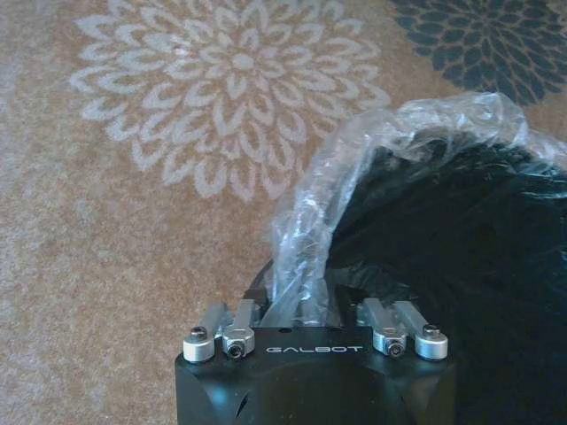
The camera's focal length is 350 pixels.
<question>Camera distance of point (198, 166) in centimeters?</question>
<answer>44.9 cm</answer>
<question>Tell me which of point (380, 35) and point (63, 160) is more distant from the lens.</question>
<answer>point (380, 35)</answer>
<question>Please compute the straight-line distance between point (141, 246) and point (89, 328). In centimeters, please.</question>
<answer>10.0 cm</answer>
